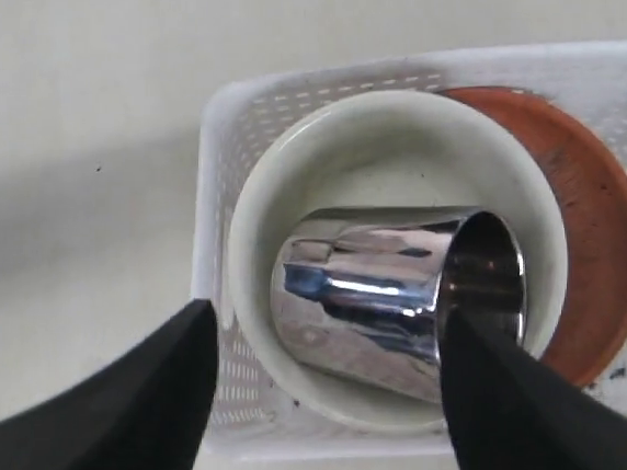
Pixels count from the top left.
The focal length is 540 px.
I'd like the distance from the camera to the surface at x=424, y=339. Use centimeters. 17.7
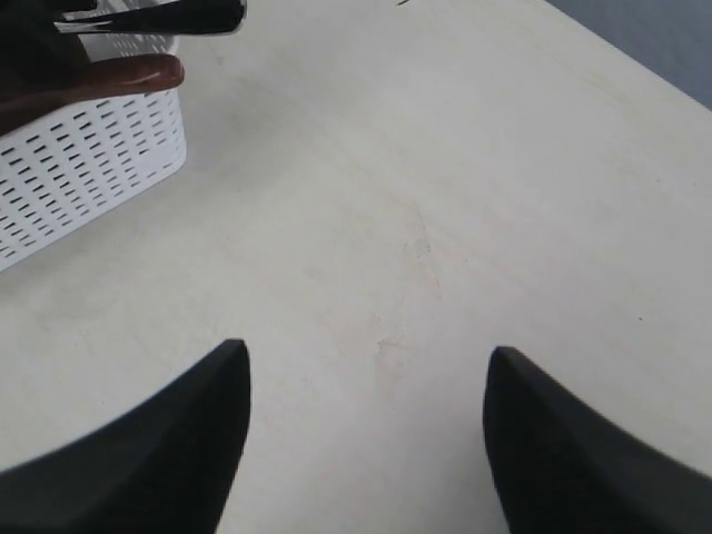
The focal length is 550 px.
I'd like the distance from the camera to the basket at x=90, y=167. Use centimeters. 25.1
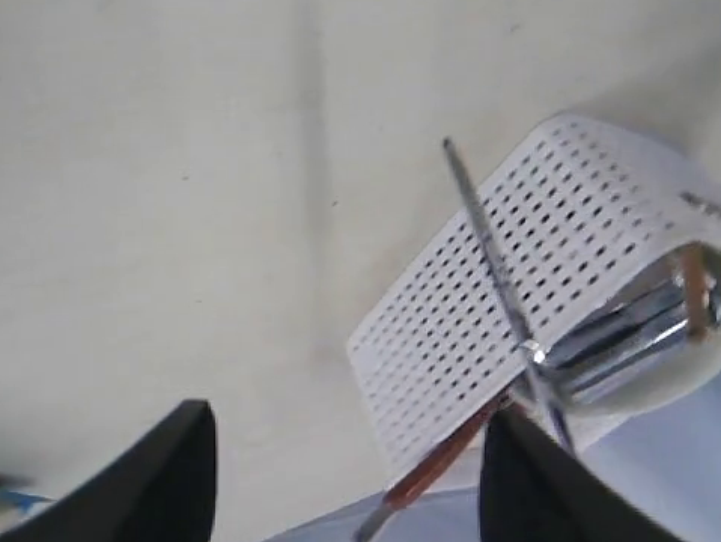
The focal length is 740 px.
I'd like the distance from the camera to the basket at x=530, y=288. Use centimeters. 33.5
